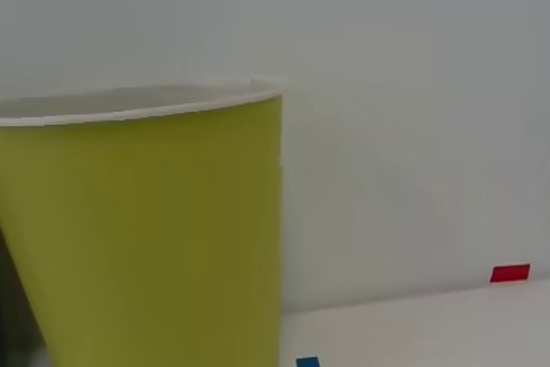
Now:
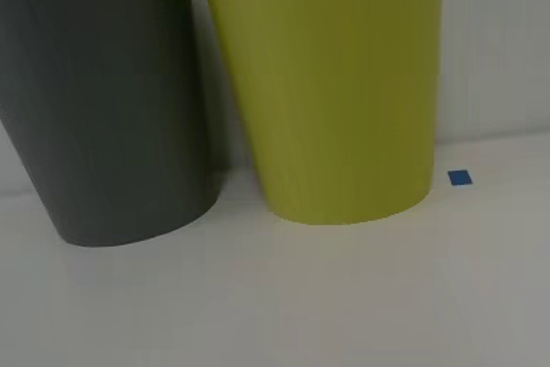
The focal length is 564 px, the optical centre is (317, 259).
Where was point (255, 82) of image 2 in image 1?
[47, 295]
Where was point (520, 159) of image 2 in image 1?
[374, 339]
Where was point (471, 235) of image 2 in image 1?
out of view
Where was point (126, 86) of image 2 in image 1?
out of view
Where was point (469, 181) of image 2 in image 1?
out of view
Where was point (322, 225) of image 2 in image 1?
out of view
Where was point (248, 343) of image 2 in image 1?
out of view
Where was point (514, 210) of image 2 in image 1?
out of view
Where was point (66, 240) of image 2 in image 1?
out of view
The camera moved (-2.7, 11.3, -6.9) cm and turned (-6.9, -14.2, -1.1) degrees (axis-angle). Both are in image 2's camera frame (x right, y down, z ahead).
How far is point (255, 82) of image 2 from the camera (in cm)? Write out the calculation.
Match in image 1: (47, 295)
Lens distortion: small
With the camera's turn undone = (47, 295) rotated by (6.9, 14.2, 1.1) degrees = (204, 223)
Disparity in y = 223 - 82 = 141 px
Pixels from centre = 223 - 259 = -36 px
Depth = (focal length * move down - pixels from centre * move ahead) / disparity = (564 * 11.3 - (-36) * (-6.9)) / 141 = (6373.2 - 248.4) / 141 = 6124.8 / 141 = 43.4 cm
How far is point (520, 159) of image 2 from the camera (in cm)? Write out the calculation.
Match in image 1: (374, 339)
Lens distortion: small
With the camera's turn undone = (374, 339) rotated by (6.9, 14.2, 1.1) degrees = (520, 275)
Disparity in y = 275 - 159 = 116 px
Pixels from centre = 275 - 259 = 16 px
Depth = (focal length * move down - pixels from centre * move ahead) / disparity = (564 * 11.3 - 16 * (-6.9)) / 116 = (6373.2 - (-110.4)) / 116 = 6483.6 / 116 = 55.9 cm
